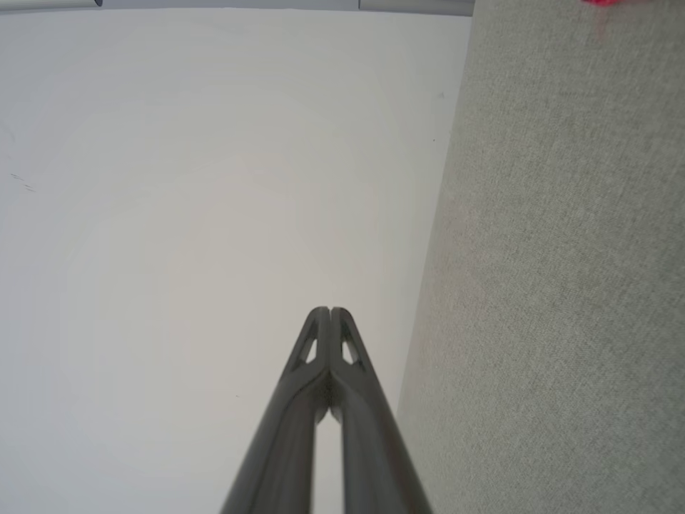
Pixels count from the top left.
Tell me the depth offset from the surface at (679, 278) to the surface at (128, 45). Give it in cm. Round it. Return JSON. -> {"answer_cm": 35}
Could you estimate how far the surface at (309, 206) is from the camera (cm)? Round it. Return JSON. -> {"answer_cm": 60}
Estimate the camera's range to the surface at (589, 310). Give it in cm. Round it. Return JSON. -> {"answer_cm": 17}
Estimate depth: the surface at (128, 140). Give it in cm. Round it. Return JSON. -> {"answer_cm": 53}
